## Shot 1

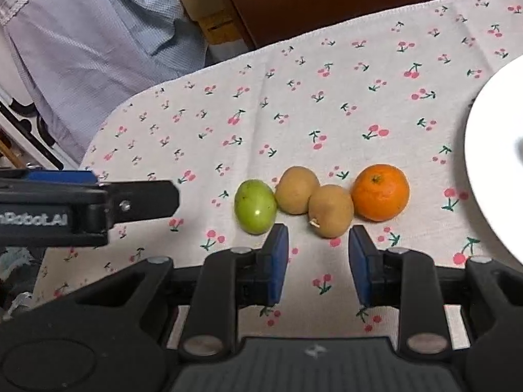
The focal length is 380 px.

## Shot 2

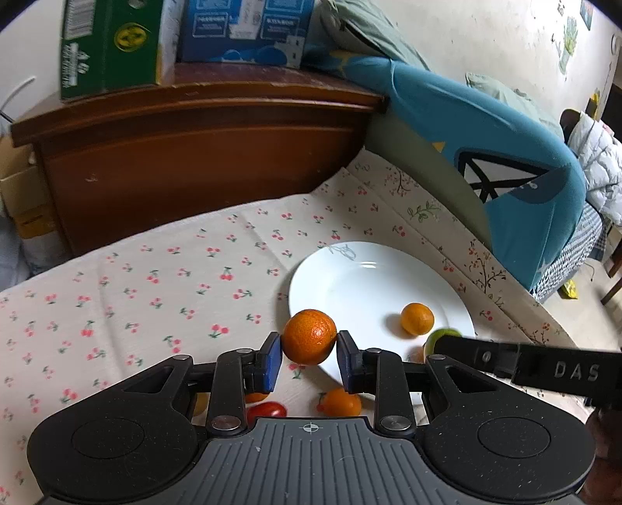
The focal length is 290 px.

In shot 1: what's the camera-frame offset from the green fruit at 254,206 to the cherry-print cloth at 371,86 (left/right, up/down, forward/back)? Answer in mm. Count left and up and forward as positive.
(-80, 82, 70)
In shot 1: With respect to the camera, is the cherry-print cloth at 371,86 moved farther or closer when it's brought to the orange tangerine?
closer
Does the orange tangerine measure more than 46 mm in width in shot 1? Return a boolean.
false
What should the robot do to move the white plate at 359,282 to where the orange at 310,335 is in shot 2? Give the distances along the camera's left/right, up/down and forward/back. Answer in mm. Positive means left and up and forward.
(54, -17, -178)
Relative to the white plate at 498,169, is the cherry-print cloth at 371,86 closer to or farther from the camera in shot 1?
farther
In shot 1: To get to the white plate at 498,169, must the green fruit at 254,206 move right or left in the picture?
right
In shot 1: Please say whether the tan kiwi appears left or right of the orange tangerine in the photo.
left
